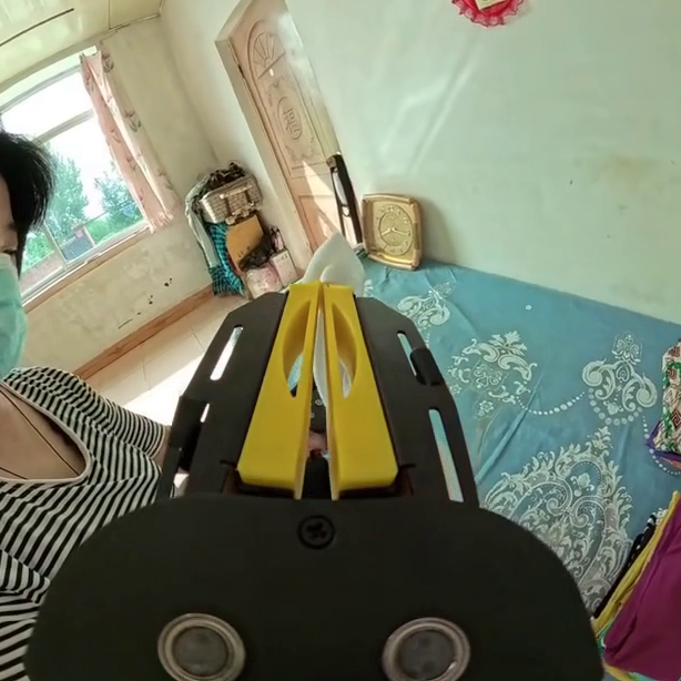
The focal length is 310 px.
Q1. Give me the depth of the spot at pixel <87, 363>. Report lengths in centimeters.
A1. 319 centimetres.

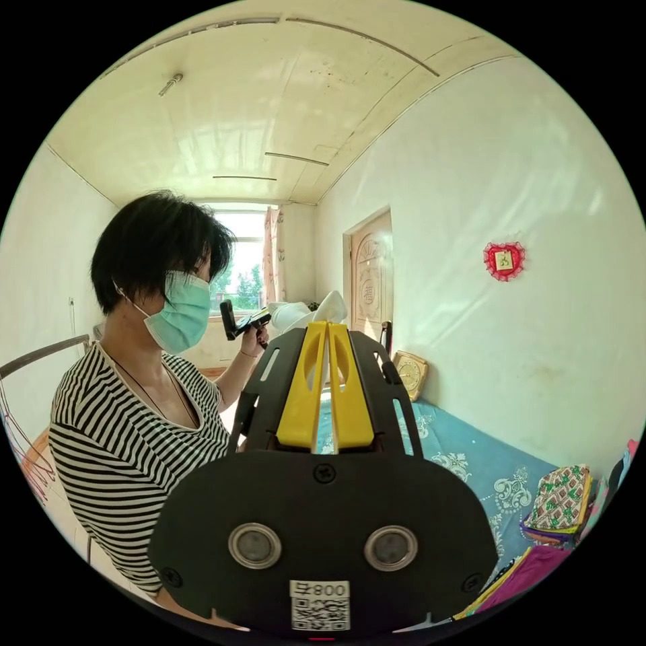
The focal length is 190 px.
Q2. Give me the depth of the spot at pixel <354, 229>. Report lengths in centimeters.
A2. 251 centimetres.

